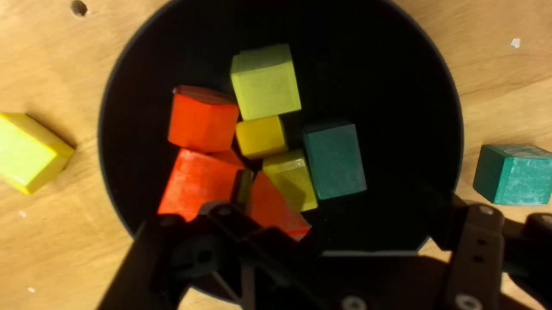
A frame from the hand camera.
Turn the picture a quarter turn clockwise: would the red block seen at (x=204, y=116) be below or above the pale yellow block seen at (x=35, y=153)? below
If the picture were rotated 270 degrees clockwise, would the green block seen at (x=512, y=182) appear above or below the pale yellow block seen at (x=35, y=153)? above
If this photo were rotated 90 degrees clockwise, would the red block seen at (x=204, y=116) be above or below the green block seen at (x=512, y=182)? above
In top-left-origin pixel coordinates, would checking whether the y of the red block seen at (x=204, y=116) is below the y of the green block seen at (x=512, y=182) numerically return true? yes
